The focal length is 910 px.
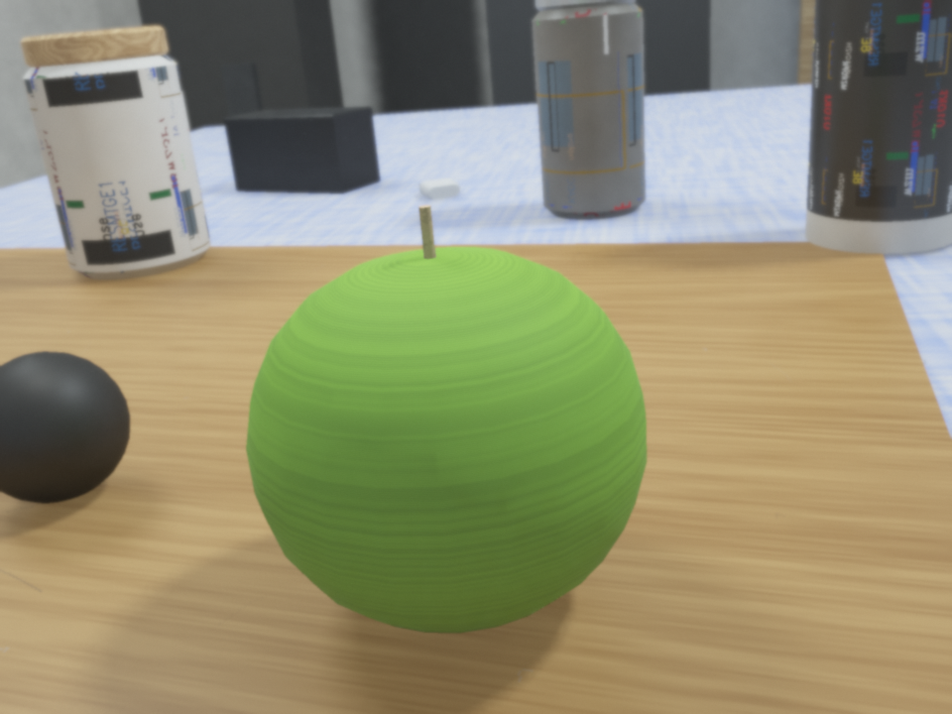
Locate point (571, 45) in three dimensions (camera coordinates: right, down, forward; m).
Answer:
(0.054, -0.175, 0.511)

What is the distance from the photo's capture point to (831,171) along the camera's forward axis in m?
0.427

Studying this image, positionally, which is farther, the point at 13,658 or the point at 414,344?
the point at 13,658

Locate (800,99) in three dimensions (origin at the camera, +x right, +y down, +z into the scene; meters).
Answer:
(0.369, -0.292, 1.031)

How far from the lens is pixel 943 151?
1.335 ft

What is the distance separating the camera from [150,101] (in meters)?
0.478

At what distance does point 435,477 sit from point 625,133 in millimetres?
418

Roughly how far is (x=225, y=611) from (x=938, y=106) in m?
0.365

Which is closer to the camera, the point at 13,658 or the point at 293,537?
the point at 293,537

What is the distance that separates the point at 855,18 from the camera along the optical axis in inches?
15.62

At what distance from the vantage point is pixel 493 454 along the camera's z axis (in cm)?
15.2

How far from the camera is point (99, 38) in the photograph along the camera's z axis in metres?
0.458

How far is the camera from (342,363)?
0.521 ft

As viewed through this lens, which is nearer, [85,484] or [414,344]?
[414,344]

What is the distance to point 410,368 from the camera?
0.155 m

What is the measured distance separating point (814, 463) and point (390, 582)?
5.35 inches

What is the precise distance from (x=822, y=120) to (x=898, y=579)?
0.950 ft
